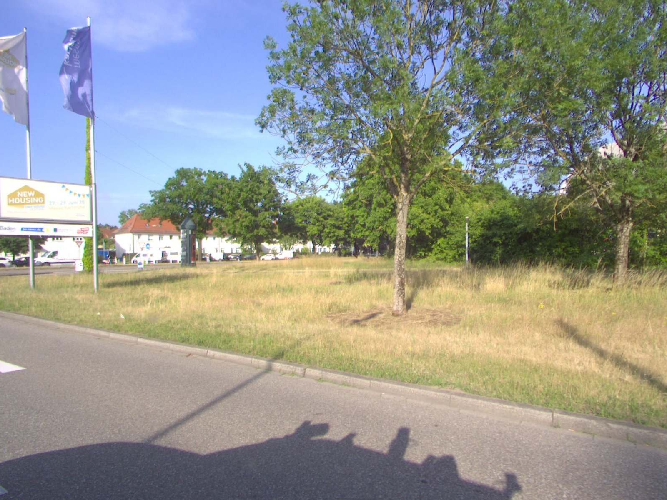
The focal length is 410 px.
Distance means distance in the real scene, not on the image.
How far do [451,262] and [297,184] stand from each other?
20837 millimetres

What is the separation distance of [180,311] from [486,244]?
22026 millimetres

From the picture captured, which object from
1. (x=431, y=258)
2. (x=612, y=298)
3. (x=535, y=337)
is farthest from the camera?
(x=431, y=258)

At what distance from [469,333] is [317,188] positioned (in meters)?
6.43

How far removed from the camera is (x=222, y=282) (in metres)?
20.4

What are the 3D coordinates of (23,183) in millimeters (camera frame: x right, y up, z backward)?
(-11839, 2447, -16448)

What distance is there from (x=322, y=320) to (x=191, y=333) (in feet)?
10.7

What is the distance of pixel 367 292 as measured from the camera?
14.7 meters

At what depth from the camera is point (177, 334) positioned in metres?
7.76

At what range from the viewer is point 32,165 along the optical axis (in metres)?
19.0

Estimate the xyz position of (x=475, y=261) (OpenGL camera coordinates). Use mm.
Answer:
(10100, -757, -28430)

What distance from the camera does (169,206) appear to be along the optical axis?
2284 inches

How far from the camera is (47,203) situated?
1697 cm

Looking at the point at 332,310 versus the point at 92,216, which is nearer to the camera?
the point at 332,310

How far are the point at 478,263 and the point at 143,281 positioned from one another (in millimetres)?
21443

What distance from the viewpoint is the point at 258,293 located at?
15604 mm

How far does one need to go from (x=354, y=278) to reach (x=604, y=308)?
12.1 m

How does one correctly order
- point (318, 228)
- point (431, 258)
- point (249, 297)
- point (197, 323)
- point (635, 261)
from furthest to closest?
1. point (318, 228)
2. point (431, 258)
3. point (635, 261)
4. point (249, 297)
5. point (197, 323)

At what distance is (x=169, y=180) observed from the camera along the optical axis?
6446 centimetres

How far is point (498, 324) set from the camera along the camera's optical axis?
8.46 metres

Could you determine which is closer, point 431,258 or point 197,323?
point 197,323

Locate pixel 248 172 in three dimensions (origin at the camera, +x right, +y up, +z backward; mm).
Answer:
(-9803, 8606, -48281)
